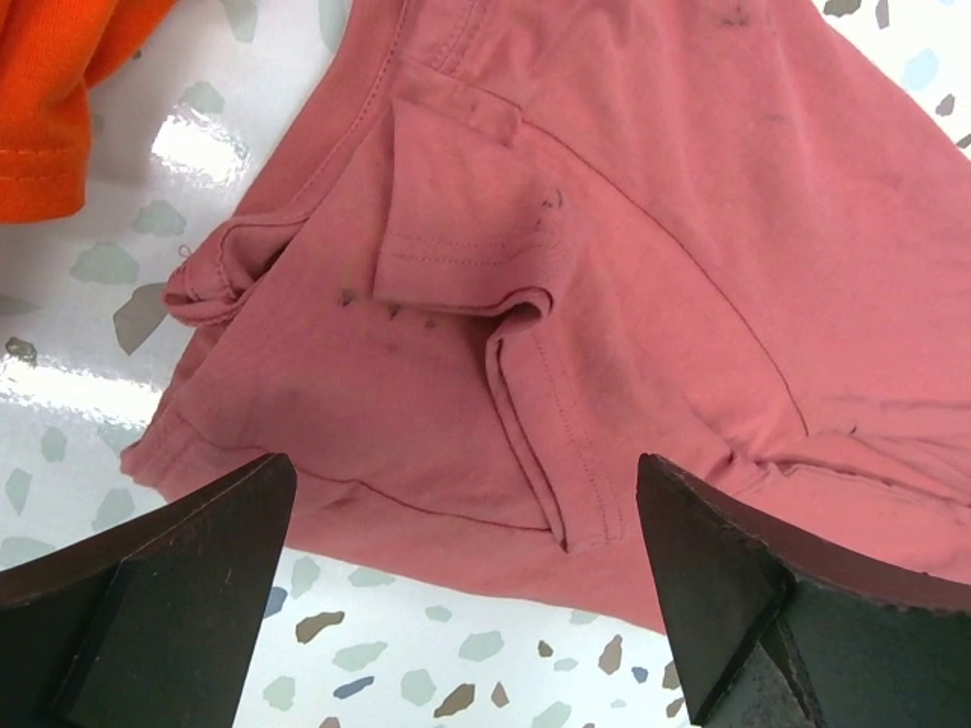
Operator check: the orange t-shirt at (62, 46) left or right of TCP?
Left.
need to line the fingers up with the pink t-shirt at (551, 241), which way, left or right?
Right.
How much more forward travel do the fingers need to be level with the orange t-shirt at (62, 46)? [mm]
56 mm.
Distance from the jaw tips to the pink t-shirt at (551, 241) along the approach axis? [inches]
2.4 in.
